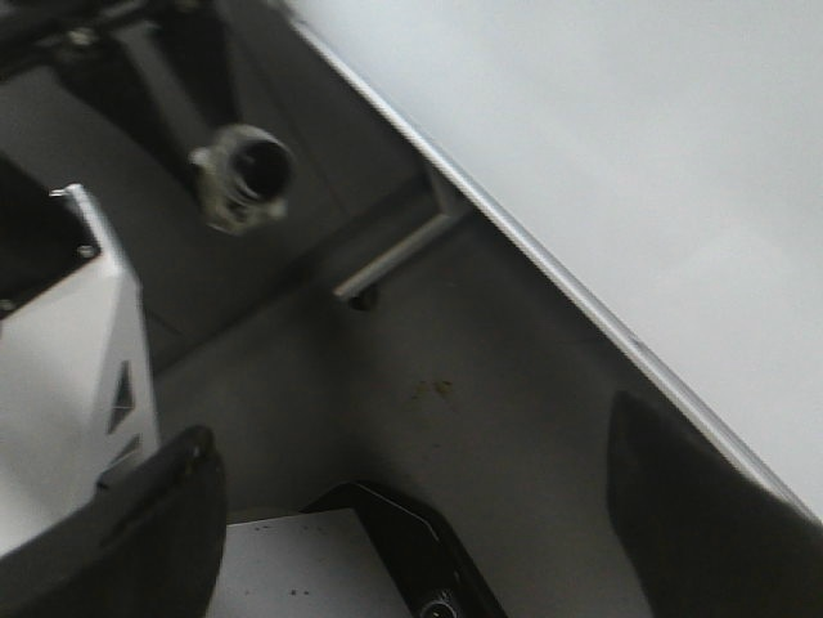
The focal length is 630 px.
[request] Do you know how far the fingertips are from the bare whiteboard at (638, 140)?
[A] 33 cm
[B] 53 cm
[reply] A
